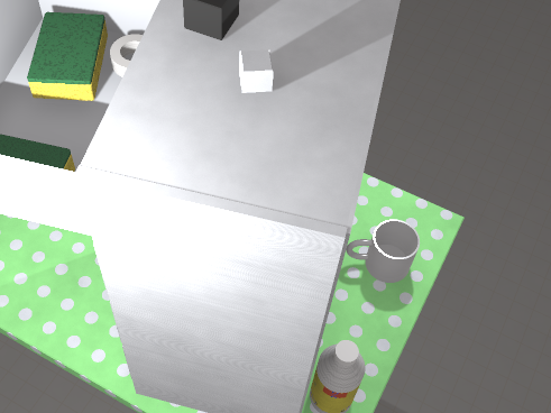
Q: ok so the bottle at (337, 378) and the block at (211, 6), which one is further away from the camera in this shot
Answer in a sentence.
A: The bottle lies farther out.
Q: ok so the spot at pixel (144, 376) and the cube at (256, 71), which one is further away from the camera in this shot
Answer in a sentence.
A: The spot at pixel (144, 376) lies farther out.
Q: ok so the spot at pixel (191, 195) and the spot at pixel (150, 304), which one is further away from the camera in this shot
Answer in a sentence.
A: The spot at pixel (150, 304) lies farther out.
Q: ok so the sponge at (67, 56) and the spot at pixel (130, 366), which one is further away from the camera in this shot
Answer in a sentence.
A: The spot at pixel (130, 366) lies farther out.
